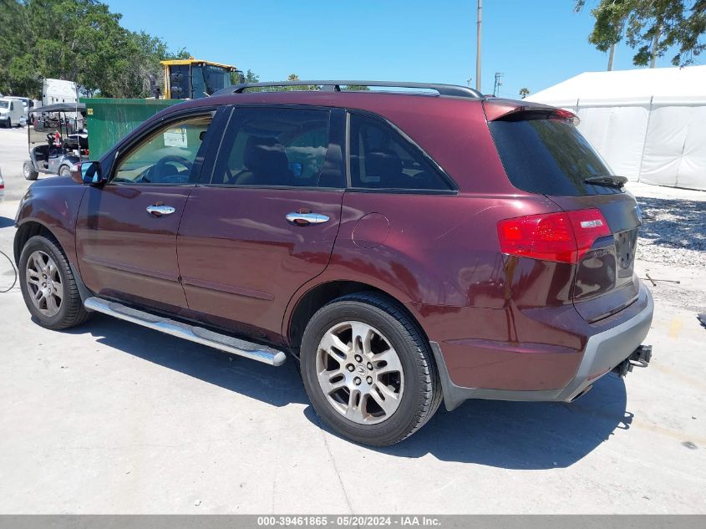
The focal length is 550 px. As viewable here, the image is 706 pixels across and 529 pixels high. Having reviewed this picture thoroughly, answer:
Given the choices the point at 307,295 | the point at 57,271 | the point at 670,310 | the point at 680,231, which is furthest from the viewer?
the point at 680,231

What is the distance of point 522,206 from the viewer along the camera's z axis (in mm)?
2574

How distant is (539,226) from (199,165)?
2249 mm

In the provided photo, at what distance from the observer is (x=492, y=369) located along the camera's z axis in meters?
2.66

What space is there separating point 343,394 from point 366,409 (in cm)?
19

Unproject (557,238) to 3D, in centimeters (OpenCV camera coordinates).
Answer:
(94, -12, 254)

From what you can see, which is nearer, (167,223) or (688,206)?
(167,223)

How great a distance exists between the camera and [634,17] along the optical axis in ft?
40.8

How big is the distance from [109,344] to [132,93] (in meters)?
54.1

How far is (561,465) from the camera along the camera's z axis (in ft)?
9.75

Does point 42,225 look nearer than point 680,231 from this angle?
Yes

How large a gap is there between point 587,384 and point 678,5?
462 inches

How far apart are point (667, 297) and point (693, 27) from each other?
28.2 ft

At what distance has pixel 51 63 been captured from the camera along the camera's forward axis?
49031mm

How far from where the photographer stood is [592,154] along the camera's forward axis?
10.7 ft

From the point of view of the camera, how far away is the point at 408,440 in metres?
3.19

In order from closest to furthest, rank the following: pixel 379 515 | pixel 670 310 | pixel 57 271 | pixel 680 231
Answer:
pixel 379 515 → pixel 57 271 → pixel 670 310 → pixel 680 231

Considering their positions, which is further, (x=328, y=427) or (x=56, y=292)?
(x=56, y=292)

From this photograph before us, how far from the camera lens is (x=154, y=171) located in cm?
404

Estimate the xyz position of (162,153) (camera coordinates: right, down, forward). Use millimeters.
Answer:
(-1414, -825, 4102)

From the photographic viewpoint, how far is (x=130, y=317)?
3895 mm

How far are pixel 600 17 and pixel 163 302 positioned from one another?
41.4 ft

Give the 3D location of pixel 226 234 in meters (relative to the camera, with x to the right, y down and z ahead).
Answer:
(-0.78, -0.18, 3.38)
